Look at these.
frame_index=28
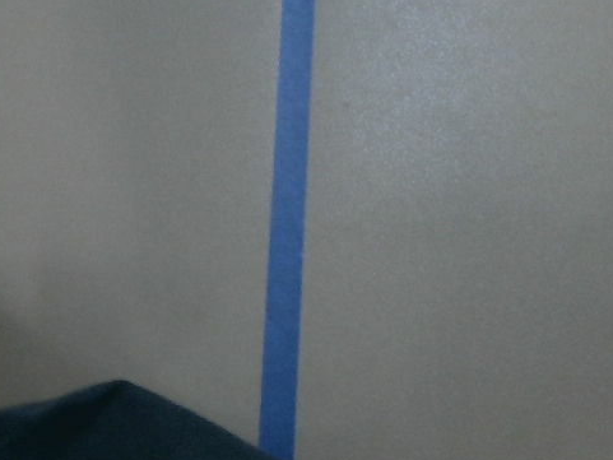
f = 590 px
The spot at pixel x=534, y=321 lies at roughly 17 cm from the camera.
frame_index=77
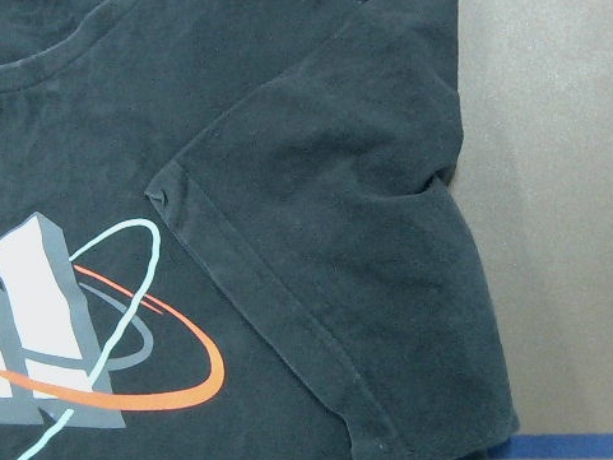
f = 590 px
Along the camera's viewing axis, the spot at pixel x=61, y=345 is 31 cm out.
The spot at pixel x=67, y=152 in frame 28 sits 18 cm from the camera.
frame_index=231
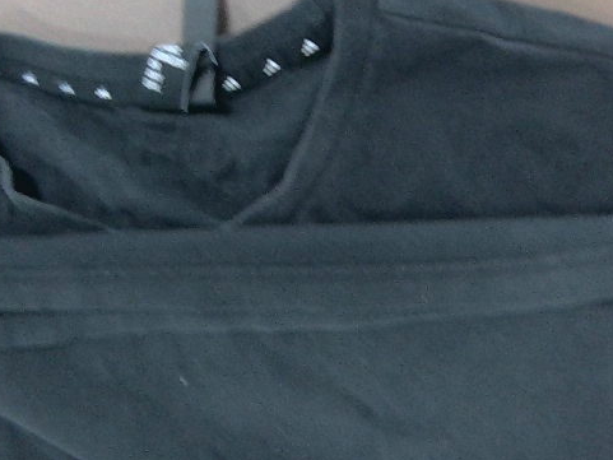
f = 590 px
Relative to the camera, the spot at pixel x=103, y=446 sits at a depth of 26 cm.
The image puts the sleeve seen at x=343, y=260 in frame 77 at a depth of 27 cm.
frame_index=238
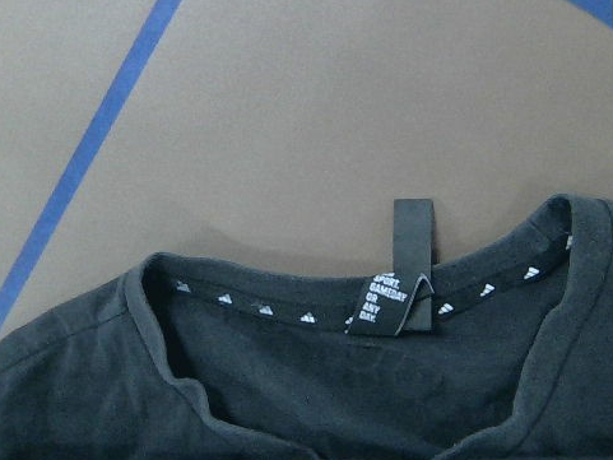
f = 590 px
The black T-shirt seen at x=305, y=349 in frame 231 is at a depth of 25 cm.
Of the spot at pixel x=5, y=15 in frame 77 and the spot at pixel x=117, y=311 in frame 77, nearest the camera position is the spot at pixel x=117, y=311 in frame 77.
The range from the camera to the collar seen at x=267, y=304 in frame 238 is 26 cm.
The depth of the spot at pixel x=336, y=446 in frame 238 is 27 cm.
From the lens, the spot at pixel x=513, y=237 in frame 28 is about 17 cm away.
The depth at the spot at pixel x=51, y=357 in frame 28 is 17 cm.
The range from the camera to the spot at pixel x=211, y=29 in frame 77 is 32 cm.
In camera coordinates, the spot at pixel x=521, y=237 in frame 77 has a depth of 26 cm.
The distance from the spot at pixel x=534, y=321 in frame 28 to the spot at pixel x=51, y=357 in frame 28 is 14 cm.
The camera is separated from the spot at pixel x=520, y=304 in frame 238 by 25 cm.
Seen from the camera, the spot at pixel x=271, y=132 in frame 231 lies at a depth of 26 cm.
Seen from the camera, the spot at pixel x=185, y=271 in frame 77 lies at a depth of 30 cm.
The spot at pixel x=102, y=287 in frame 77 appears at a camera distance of 31 cm.
